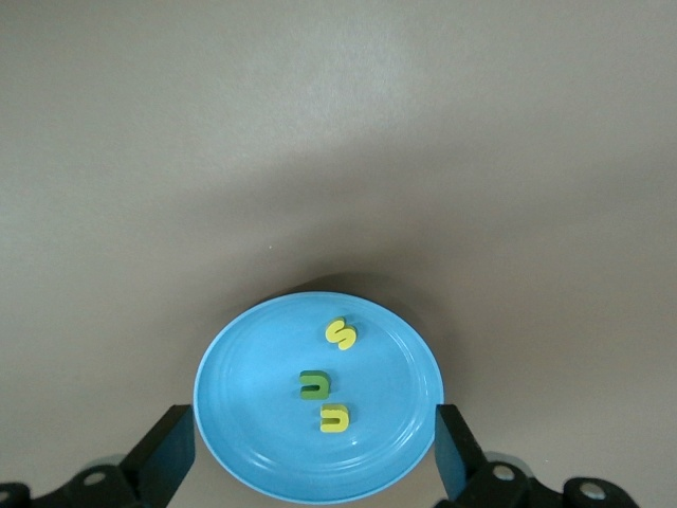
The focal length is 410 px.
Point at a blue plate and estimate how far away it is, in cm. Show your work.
Position in the image: (257, 425)
Edge pixels: (195, 397), (442, 397)
Size in pixels = 442 − 195 = 247 px
Actual size ≈ 19.5 cm
Distance = focal length × actual size / size in pixels = 410 × 19.5 / 247 = 32.4 cm
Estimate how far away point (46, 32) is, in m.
0.27
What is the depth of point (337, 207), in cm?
30.3
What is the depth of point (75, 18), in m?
0.26
